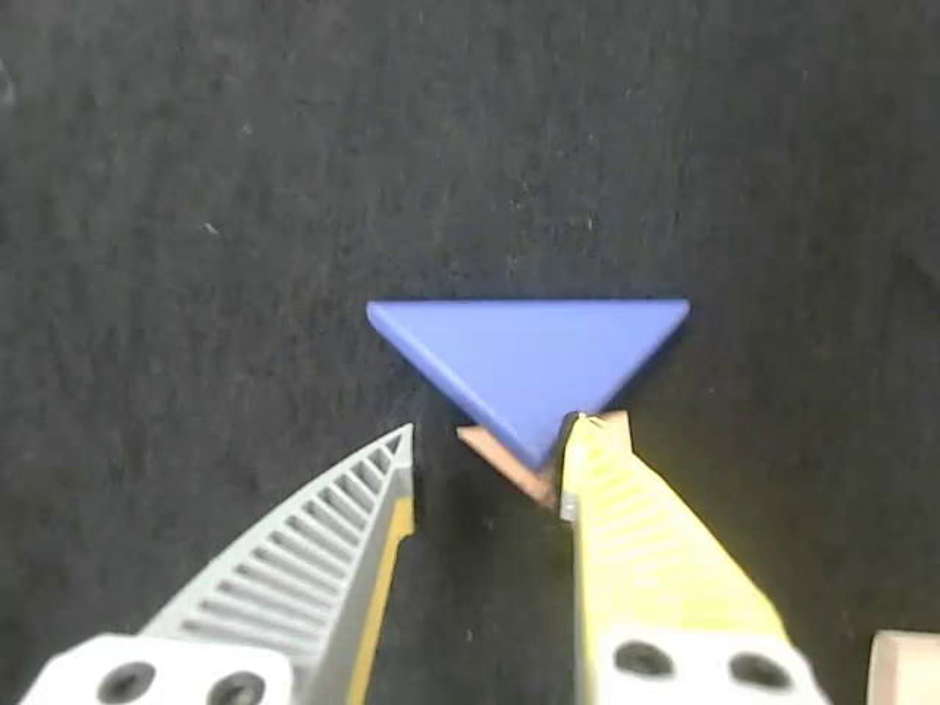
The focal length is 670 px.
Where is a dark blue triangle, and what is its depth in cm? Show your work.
Pixel: (529, 354)
Edge pixels: (528, 300), (528, 464)
Span in pixels = 464 - 300 = 164 px
Physical span: about 3.4 cm
Depth = focal length * physical span / span in pixels = 670 * 3.4 / 164 = 13.9 cm
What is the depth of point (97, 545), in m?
0.139
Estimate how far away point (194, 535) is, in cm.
13.9
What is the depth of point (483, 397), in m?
0.128
